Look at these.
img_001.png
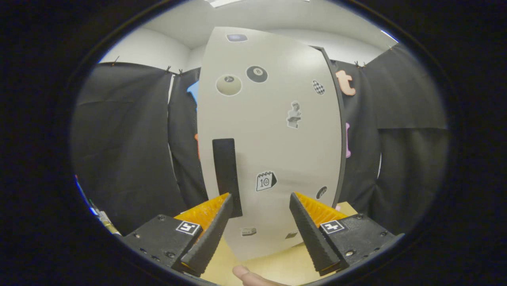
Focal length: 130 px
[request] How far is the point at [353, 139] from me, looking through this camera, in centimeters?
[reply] Roughly 74.2 cm.
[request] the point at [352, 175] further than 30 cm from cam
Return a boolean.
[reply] true
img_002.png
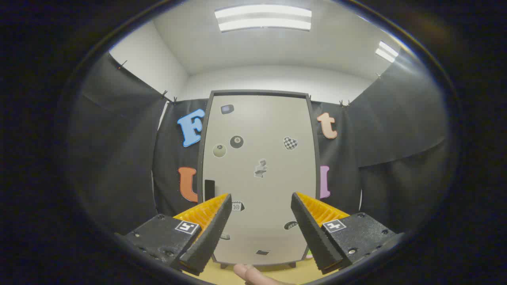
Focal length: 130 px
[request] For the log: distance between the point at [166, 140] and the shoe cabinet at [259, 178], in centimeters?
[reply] I get 108.3 cm.
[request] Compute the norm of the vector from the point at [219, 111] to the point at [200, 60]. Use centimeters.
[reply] roughly 181.3 cm
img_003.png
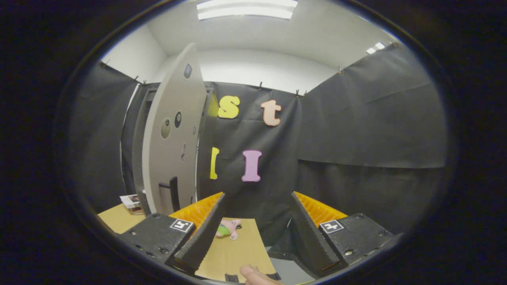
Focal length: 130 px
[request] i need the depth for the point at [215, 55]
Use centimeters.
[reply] That's 121.2 cm.
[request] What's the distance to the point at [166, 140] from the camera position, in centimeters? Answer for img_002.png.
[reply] Around 99.5 cm.
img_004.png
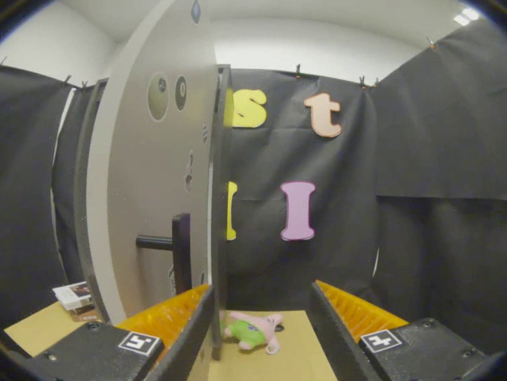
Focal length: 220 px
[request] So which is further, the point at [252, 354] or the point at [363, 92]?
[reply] The point at [363, 92] is more distant.
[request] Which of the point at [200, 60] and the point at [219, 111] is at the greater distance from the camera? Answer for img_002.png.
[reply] The point at [200, 60] is the farther one.
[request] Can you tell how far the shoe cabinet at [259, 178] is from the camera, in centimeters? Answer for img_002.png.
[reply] 38.0 cm or so.
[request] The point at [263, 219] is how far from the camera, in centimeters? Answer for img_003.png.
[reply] Close to 96.6 cm.
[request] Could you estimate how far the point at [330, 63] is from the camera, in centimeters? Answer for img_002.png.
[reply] Approximately 137.2 cm.
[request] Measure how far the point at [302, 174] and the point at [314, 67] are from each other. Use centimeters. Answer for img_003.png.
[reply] They're about 160.9 cm apart.
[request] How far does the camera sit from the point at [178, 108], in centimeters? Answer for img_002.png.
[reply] 111.2 cm from the camera.
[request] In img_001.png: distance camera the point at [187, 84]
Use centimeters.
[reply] I'd say 84.8 cm.
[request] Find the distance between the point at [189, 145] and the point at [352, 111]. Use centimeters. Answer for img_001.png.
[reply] Estimated: 126.0 cm.
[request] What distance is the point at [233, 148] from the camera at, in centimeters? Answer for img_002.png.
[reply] Somewhere near 40.6 cm.
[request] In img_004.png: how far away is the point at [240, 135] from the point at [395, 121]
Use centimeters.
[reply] About 70.0 cm, straight-line.
